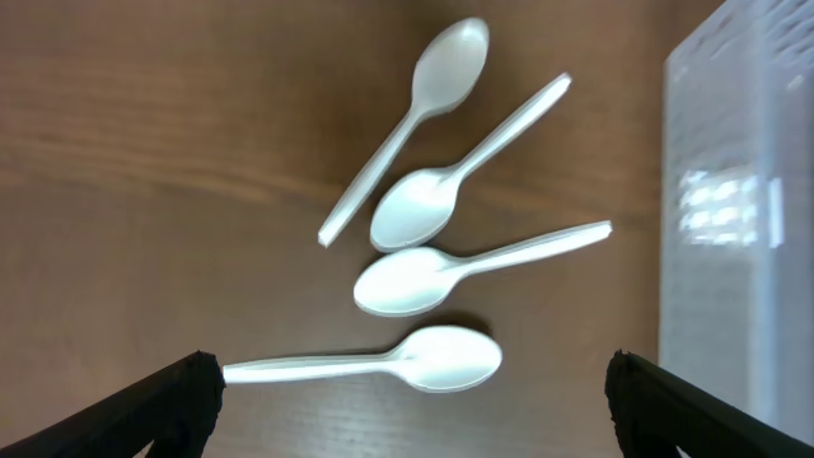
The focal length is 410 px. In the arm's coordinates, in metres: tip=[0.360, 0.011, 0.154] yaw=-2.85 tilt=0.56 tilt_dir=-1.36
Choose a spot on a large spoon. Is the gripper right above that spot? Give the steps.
Large spoon: at (411, 279)
Where the gripper would land: (395, 312)
Gap right in the image ~ 0.009 m
Gap up in the image ~ 0.019 m
Image right, in the arm's axes = (cos(yaw), sin(yaw)) = (cos(-2.85), sin(-2.85)) = (-0.958, -0.287)
Image up, in the arm's axes = (-sin(yaw), cos(yaw)) = (0.287, -0.958)
Move = gap right * image right + gap up * image up = 0.009 * (-0.958, -0.287) + 0.019 * (0.287, -0.958) = (-0.003, -0.021) m
New position = tip + move = (0.360, 0.011) + (-0.003, -0.021) = (0.357, -0.010) m
Length of the move = sqrt((-0.003)**2 + (-0.021)**2) = 0.021 m
Lined up (within 0.02 m)? 0.021 >= 0.02, so no
